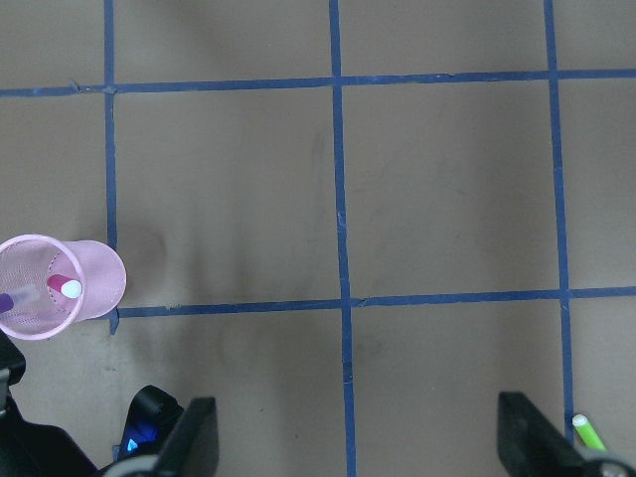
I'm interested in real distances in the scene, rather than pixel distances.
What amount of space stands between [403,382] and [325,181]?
0.755 feet

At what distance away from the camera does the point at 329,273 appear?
1.619 feet

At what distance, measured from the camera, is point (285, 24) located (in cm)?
49.6

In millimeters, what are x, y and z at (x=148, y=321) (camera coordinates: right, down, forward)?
(-181, 88, 489)

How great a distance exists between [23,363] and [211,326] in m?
0.240

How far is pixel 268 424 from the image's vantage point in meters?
0.490

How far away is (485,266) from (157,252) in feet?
1.149

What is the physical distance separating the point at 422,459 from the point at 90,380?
1.187 ft

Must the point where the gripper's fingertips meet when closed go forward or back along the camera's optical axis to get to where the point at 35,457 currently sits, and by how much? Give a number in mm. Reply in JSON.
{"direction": "forward", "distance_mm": 85}

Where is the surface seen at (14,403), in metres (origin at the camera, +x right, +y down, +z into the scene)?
(-0.178, 0.096, 0.268)

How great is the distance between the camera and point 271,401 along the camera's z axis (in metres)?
0.490

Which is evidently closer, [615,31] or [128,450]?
[128,450]

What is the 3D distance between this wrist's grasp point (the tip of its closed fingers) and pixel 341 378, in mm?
344

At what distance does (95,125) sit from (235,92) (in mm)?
152

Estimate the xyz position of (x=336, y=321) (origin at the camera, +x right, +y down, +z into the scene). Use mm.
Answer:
(17, 88, 493)

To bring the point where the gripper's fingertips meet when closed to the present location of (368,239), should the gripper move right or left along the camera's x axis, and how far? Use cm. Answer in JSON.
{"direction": "right", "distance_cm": 4.0}

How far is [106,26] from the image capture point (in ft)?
1.615

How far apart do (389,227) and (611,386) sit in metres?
0.297

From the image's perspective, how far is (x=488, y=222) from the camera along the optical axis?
0.498m

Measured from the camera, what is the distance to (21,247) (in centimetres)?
40.7

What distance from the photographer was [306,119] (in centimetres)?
49.5

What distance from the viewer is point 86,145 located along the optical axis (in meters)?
0.490

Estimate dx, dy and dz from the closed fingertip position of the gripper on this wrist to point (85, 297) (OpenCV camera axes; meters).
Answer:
(-0.213, -0.007, 0.238)
